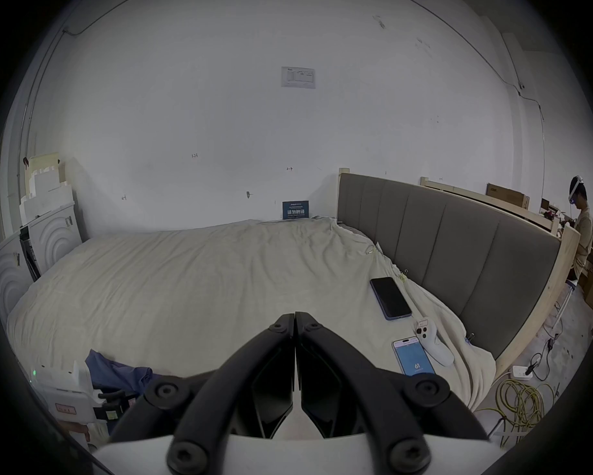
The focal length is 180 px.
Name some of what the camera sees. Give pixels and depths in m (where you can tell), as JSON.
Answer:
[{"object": "lit phone", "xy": [414, 357], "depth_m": 0.287}, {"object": "bare sheet", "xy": [189, 287], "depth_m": 0.518}, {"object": "white controller", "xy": [435, 344], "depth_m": 0.279}, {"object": "person", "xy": [579, 234]}]

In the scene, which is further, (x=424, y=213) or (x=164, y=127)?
(x=164, y=127)

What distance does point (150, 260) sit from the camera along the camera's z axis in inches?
25.68

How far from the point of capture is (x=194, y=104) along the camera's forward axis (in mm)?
840

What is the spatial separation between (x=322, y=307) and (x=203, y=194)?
1020mm

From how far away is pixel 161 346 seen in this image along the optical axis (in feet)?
1.005

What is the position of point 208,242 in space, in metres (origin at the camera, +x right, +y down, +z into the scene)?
(-0.433, 0.026, 0.842)

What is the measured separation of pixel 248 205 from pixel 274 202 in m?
0.169

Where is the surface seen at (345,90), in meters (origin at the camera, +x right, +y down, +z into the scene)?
(0.331, -1.002, 0.965)

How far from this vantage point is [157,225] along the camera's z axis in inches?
42.12

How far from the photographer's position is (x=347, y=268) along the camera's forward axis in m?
0.611

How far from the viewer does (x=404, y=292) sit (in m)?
0.472

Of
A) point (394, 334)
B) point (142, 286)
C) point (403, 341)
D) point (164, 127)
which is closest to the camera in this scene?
point (403, 341)

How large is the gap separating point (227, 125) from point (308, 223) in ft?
2.631

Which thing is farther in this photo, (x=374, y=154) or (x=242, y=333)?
(x=374, y=154)

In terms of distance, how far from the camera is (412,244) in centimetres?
50.9

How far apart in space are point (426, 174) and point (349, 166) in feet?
2.642

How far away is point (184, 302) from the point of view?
456mm
